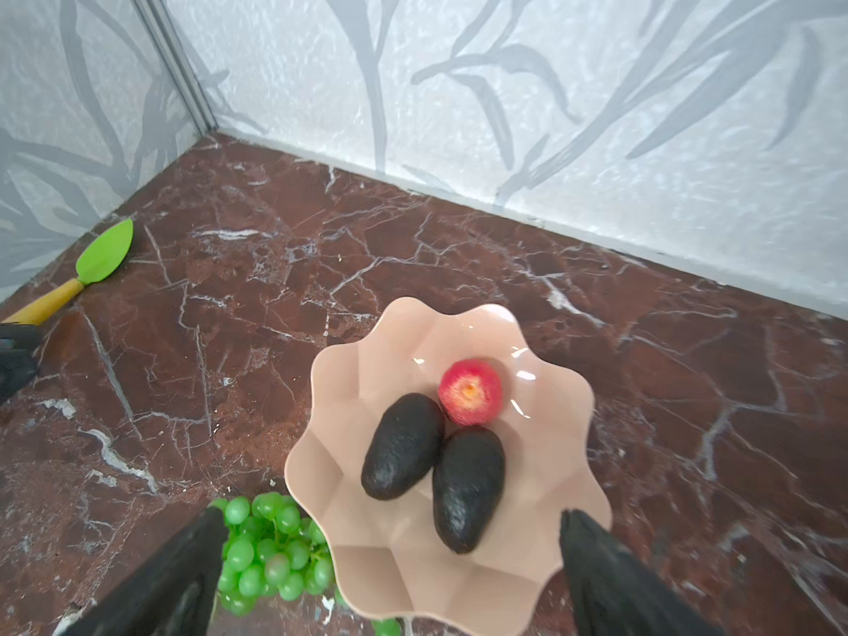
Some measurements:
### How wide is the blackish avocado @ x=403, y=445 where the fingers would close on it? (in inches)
About 2.3 inches.

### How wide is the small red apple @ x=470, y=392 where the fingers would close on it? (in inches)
About 2.2 inches.

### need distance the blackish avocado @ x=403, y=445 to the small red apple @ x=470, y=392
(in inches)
About 2.8 inches.

